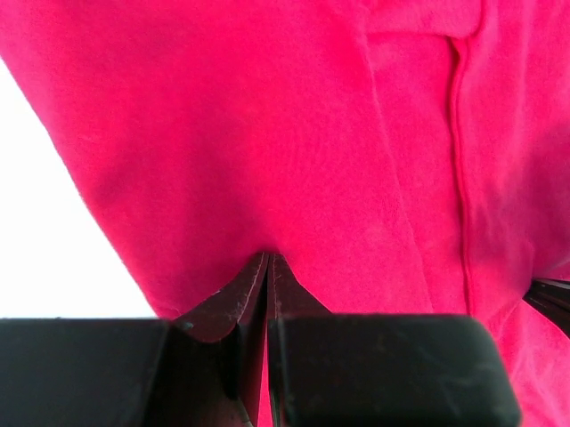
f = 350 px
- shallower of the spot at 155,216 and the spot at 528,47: The spot at 155,216.
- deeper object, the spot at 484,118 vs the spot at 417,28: The spot at 484,118.
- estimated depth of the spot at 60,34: 106 millimetres.
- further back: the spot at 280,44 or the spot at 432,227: The spot at 432,227.
